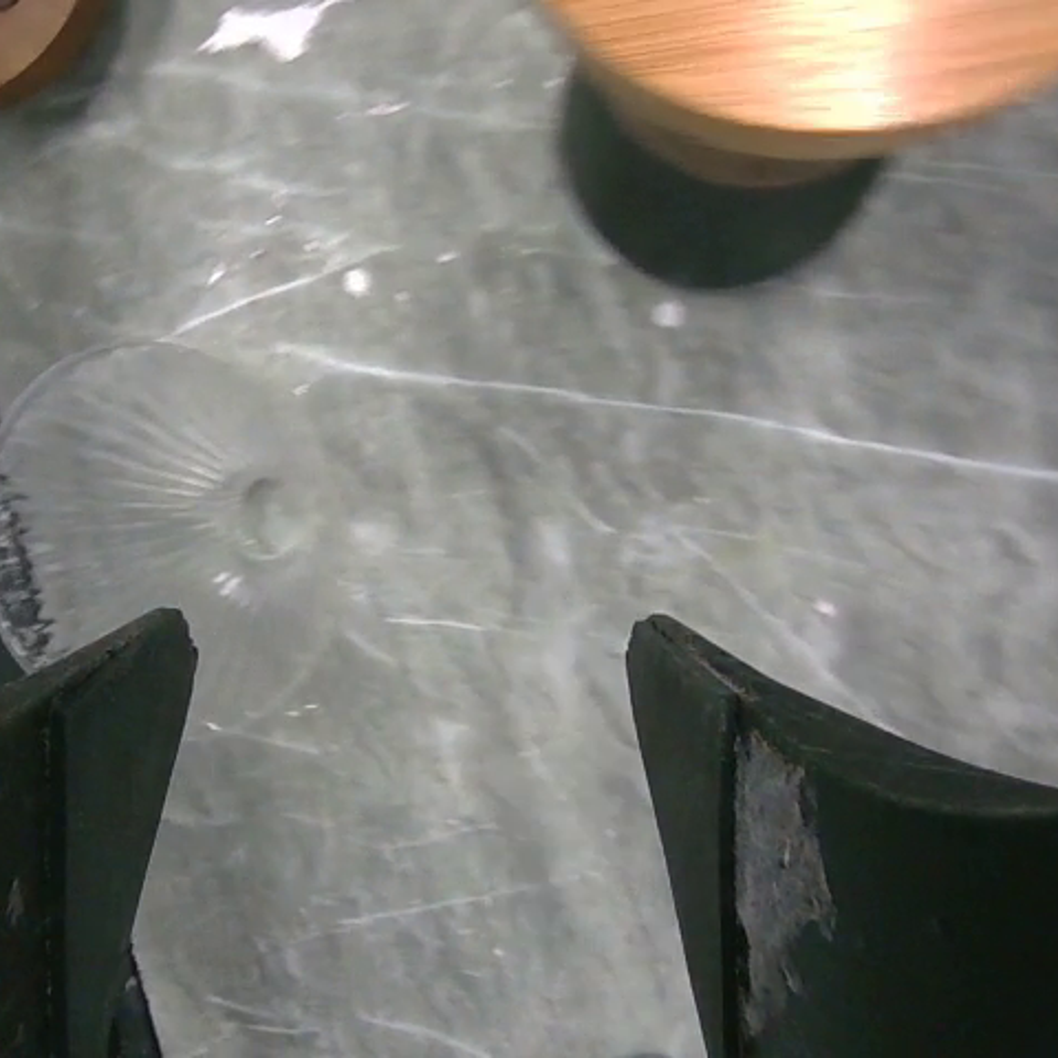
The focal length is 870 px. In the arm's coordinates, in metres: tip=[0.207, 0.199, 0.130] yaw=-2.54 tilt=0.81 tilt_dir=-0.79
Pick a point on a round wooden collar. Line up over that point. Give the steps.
Round wooden collar: at (31, 42)
Going straight down, the gripper lands at: (506, 541)
Gap right in the picture ≈ -0.138 m
Gap up in the picture ≈ 0.148 m
Picture right, in the arm's axes = (cos(yaw), sin(yaw)) = (cos(-2.54), sin(-2.54)) = (-0.824, -0.566)
Picture up, in the arm's axes = (-sin(yaw), cos(yaw)) = (0.566, -0.824)
Move = gap right × picture right + gap up × picture up = -0.138 × (-0.824, -0.566) + 0.148 × (0.566, -0.824) = (0.197, -0.044) m
Target = tip + move = (0.207, 0.199) + (0.197, -0.044) = (0.404, 0.155) m
Length of the move = √(0.197² + (-0.044)²) = 0.202 m
Lined up before moving (within 0.02 m)? 0.202 ≥ 0.02, so no
